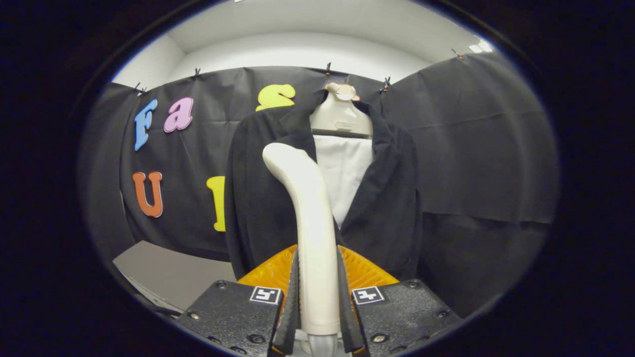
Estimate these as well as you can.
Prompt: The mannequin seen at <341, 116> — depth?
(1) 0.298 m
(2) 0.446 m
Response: (1)

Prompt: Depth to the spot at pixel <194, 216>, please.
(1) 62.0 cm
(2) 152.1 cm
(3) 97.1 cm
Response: (1)

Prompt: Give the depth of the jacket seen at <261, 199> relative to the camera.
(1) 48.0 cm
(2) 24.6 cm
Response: (2)

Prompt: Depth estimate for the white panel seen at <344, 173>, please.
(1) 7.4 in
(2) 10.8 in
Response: (2)

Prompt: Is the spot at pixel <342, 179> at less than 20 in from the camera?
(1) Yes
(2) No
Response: (1)

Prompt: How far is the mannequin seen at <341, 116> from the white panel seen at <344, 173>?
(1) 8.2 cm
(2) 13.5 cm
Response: (2)

